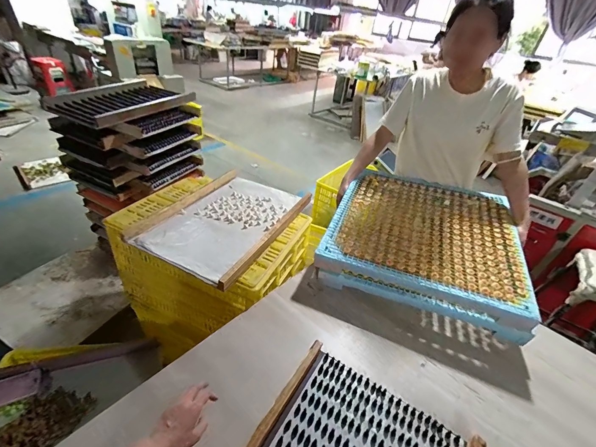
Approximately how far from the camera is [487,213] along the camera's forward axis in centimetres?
105.0

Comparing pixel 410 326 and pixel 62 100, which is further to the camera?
pixel 62 100

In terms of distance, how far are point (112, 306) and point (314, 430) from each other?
3.999 ft

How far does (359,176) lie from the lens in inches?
47.50

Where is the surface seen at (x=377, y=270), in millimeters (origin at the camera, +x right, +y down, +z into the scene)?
(233, 140, 845)

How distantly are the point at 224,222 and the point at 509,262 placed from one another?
91.2 cm

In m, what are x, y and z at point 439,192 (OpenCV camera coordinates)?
(0.559, -0.121, 1.155)

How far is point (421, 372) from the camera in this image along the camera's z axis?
2.409 feet

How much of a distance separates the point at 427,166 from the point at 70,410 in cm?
146.6

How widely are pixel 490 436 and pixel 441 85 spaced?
1046 mm

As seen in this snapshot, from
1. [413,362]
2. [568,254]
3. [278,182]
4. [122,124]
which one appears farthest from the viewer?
[278,182]

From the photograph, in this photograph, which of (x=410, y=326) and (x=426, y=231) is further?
(x=426, y=231)

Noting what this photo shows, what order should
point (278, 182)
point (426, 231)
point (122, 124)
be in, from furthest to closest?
1. point (278, 182)
2. point (122, 124)
3. point (426, 231)

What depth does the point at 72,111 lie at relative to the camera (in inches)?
44.09

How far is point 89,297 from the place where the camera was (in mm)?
1359

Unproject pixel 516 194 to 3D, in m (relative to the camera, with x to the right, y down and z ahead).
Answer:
(0.734, -0.095, 0.988)

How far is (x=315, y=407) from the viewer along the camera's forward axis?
0.62m

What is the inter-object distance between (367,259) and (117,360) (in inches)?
35.27

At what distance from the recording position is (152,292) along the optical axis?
3.546 ft

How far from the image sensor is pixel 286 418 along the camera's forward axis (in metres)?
0.59

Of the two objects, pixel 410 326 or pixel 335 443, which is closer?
pixel 335 443

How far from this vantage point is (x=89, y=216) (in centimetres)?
149.6

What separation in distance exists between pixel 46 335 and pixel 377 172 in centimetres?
160.4
